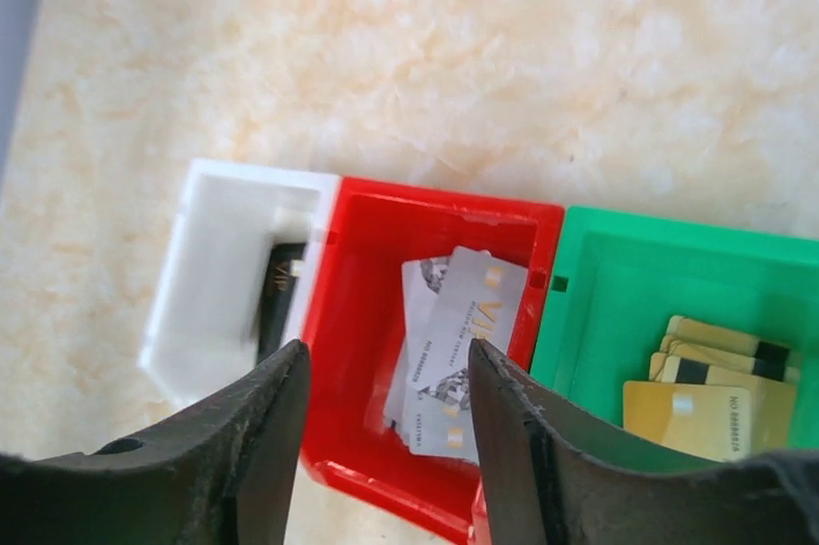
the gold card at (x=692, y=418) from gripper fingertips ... 17.4 cm
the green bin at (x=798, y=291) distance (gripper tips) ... 17.7 cm
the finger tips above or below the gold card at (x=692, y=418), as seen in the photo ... above
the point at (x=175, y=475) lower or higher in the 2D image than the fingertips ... lower
